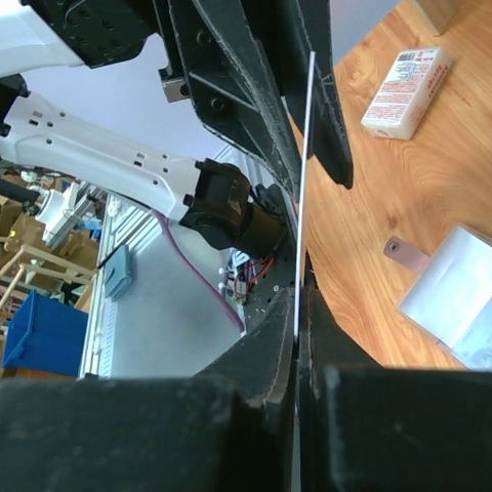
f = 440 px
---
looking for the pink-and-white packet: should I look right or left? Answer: Right.
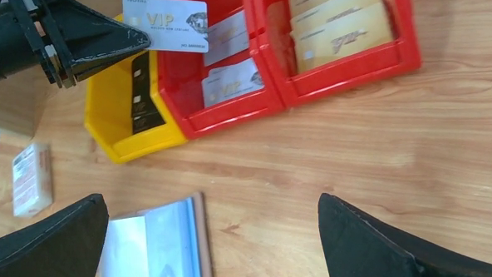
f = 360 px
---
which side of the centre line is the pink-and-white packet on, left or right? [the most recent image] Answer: Left.
